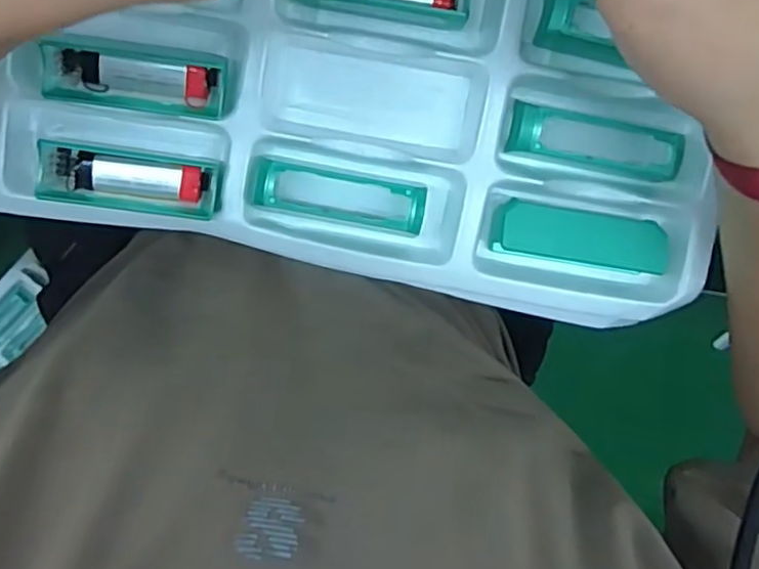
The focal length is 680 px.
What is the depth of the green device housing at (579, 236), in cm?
32.2
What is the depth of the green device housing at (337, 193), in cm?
31.5
